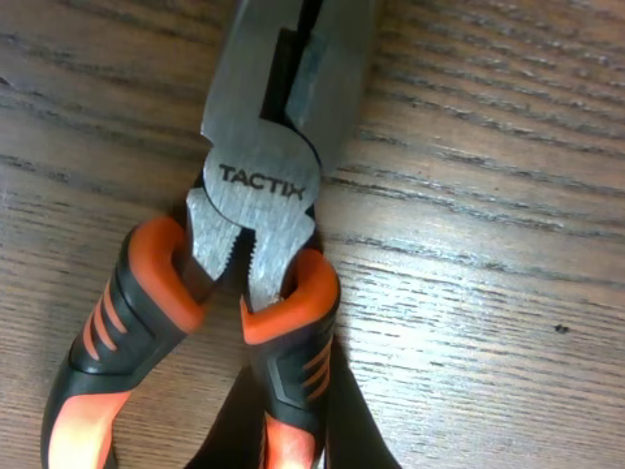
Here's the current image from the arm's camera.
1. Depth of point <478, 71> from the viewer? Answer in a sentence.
Point <478, 71> lies at roughly 2.6 inches from the camera.
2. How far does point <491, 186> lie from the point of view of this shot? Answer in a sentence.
Point <491, 186> lies at roughly 3.0 inches from the camera.
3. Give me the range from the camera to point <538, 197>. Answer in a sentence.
The scene depth at point <538, 197> is 3.0 inches.
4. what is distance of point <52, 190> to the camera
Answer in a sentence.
The z-distance from the camera to point <52, 190> is 2.9 inches.
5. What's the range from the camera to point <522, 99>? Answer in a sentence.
Relative to the camera, point <522, 99> sits at a depth of 2.7 inches.
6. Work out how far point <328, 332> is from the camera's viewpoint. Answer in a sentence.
The scene depth at point <328, 332> is 3.0 inches.
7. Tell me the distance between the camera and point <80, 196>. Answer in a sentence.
The camera sees point <80, 196> at a depth of 2.9 inches.
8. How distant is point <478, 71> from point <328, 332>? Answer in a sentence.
Point <328, 332> and point <478, 71> are 2.0 inches apart.
